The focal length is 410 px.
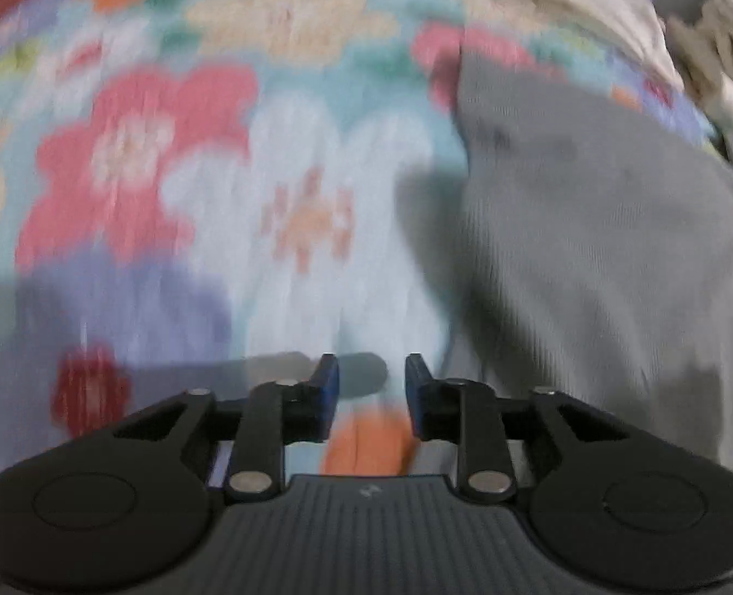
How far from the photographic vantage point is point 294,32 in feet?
0.86

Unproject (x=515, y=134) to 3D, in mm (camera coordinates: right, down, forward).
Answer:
(100, -109, 246)

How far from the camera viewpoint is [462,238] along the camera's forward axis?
0.21 metres

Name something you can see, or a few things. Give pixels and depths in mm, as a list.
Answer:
- flat grey cloth garment [608,238]: 227 mm
- bright flowered cover [155,151]: 199 mm

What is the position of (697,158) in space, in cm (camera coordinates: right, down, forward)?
(34.3, -14.0, 30.0)

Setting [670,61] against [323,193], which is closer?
[323,193]

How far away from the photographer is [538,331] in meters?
0.19

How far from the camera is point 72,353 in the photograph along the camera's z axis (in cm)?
15.3

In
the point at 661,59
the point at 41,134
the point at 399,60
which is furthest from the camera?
the point at 661,59

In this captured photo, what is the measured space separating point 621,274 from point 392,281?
14.8 centimetres

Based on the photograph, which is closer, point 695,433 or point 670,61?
point 695,433

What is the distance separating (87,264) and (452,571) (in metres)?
0.20

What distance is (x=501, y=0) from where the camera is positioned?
36.3 centimetres

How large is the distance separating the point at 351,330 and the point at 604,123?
274 millimetres

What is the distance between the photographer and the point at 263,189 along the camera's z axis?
0.20 meters

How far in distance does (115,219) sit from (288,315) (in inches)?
4.22

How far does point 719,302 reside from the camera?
0.750 ft

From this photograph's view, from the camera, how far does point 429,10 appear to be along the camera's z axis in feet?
1.03
